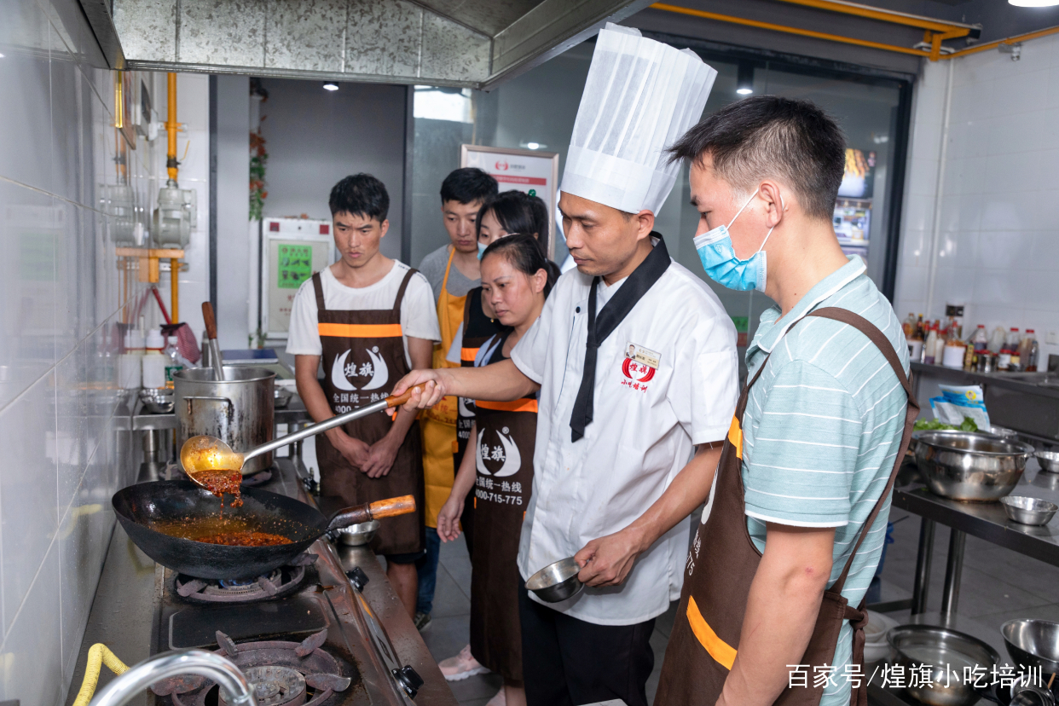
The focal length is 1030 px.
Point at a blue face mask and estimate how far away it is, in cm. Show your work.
Pixel: (727, 259)
Edge pixels: (712, 230), (760, 292)
Apparent size = sqrt((760 - 712)**2 + (292 - 230)**2) = 78 px
Physical size ~ 12.1 cm
Distance = focal length * physical size / apparent size = 1030 * 12.1 / 78 = 159.8 cm
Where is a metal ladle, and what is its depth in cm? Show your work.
Pixel: (233, 461)
Edge pixels: (184, 465), (421, 390)
Apparent size = sqrt((421 - 184)**2 + (465 - 390)**2) = 249 px
Physical size ~ 51.2 cm
Distance = focal length * physical size / apparent size = 1030 * 51.2 / 249 = 211.8 cm
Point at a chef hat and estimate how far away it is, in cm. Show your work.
Pixel: (633, 119)
Edge pixels: (606, 205), (659, 42)
Apparent size = sqrt((659 - 606)**2 + (205 - 42)**2) = 171 px
Physical size ~ 34.2 cm
Distance = focal length * physical size / apparent size = 1030 * 34.2 / 171 = 206.0 cm
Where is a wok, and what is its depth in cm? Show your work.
Pixel: (209, 518)
Edge pixels: (122, 525), (412, 510)
Apparent size = sqrt((412 - 122)**2 + (525 - 510)**2) = 290 px
Physical size ~ 56.2 cm
Distance = focal length * physical size / apparent size = 1030 * 56.2 / 290 = 199.6 cm
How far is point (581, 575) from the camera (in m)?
1.99
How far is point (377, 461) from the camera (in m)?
2.87
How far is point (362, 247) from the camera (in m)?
2.89
